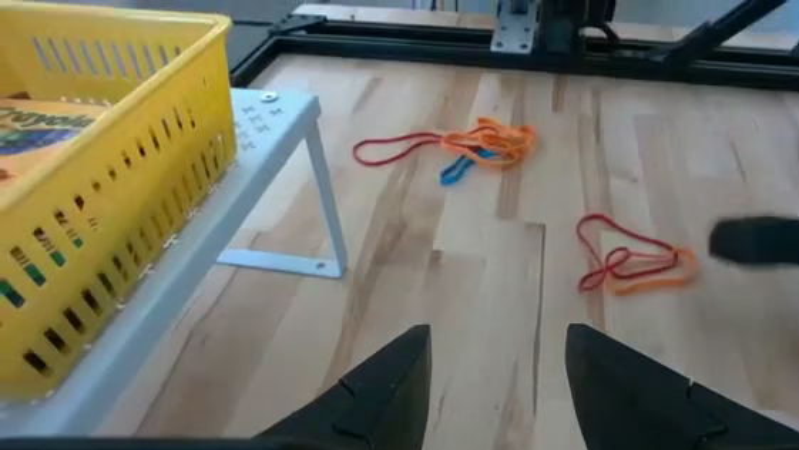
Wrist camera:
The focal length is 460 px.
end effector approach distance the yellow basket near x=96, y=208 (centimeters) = 3.0
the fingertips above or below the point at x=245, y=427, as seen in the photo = above
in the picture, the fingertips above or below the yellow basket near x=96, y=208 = below
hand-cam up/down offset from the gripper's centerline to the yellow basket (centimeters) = 2.5 up
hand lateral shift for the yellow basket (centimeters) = 11.3 left
